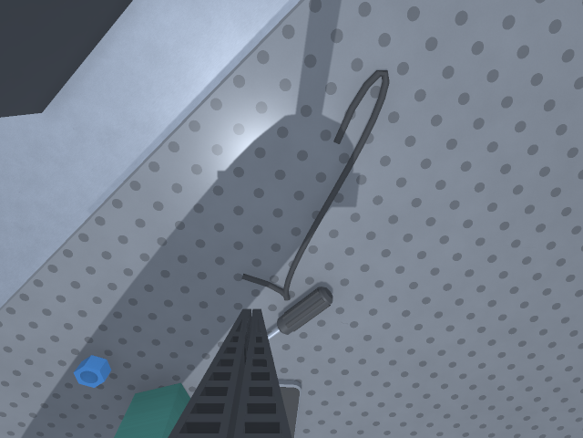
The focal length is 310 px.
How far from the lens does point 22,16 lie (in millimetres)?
503

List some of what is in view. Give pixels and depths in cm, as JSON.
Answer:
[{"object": "screwdriver", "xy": [303, 311], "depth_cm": 27.1}, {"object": "nut", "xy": [94, 366], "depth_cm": 29.9}]

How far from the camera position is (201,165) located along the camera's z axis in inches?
9.28

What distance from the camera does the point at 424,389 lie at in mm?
338

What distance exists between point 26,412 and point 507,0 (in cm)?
57.2

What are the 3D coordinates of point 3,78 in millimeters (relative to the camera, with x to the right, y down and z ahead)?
(-543, -265, 581)

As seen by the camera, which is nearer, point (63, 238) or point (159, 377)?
point (159, 377)

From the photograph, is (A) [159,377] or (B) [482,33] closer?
(B) [482,33]

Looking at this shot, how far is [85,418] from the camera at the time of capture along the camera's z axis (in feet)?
1.128

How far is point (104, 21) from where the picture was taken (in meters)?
0.679

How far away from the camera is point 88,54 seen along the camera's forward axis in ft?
2.414

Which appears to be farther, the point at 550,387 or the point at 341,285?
the point at 550,387

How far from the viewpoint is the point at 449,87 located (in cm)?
21.8

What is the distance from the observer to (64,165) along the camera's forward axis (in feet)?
2.757

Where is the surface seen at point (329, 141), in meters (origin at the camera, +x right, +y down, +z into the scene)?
(0.028, -0.058, 0.231)

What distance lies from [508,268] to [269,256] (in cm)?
21.6

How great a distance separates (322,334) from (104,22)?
31.47 inches

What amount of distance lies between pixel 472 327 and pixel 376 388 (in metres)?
0.119
